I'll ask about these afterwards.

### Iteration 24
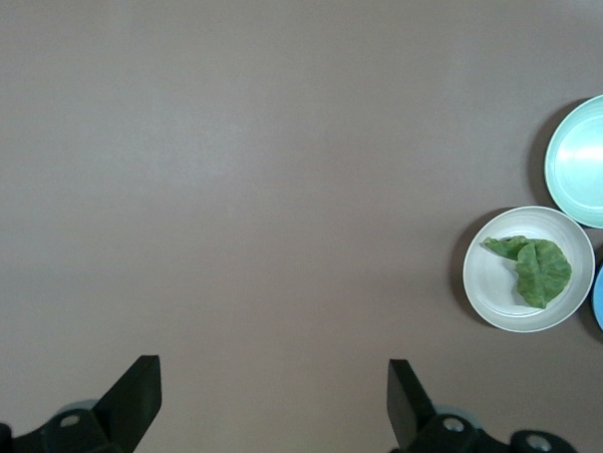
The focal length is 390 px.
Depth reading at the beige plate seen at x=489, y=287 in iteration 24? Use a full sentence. Looking through the camera, the beige plate seen at x=489, y=287 in iteration 24 is about 61.1 centimetres away.

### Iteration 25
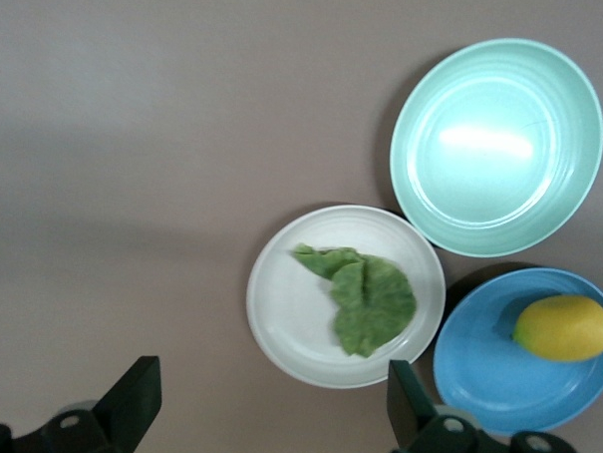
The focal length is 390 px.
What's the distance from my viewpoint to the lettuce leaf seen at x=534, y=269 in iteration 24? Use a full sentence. The camera sees the lettuce leaf seen at x=534, y=269 in iteration 24 at a depth of 59.1 centimetres.

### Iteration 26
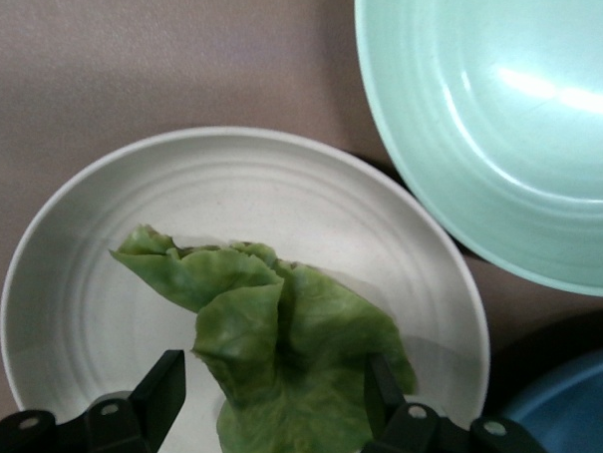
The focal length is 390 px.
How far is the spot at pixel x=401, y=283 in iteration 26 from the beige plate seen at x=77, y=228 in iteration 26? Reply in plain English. Straight-line distance, the spot at pixel x=401, y=283 in iteration 26 to the beige plate seen at x=77, y=228 in iteration 26: 12.8 centimetres.
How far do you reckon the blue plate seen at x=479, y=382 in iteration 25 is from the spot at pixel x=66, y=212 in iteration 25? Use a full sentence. The vector from the blue plate seen at x=479, y=382 in iteration 25 to the spot at pixel x=66, y=212 in iteration 25 has a length of 47.9 centimetres.
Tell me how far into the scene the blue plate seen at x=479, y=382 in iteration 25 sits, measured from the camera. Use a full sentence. The blue plate seen at x=479, y=382 in iteration 25 has a depth from the camera of 43.1 centimetres.
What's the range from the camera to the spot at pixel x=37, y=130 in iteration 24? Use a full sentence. The distance between the lens and the spot at pixel x=37, y=130 in iteration 24 is 61.4 centimetres.
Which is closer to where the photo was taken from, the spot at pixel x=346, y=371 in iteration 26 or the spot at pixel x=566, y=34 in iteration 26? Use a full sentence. Between the spot at pixel x=566, y=34 in iteration 26 and the spot at pixel x=346, y=371 in iteration 26, the nearer to the camera turns out to be the spot at pixel x=566, y=34 in iteration 26.
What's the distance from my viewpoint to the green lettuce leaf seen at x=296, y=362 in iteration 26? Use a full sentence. The distance from the camera to the green lettuce leaf seen at x=296, y=362 in iteration 26 is 16.0 centimetres.
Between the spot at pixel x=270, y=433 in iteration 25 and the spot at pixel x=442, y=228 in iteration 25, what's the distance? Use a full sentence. In the real scene, the spot at pixel x=270, y=433 in iteration 25 and the spot at pixel x=442, y=228 in iteration 25 are separated by 30.4 centimetres, point to point.
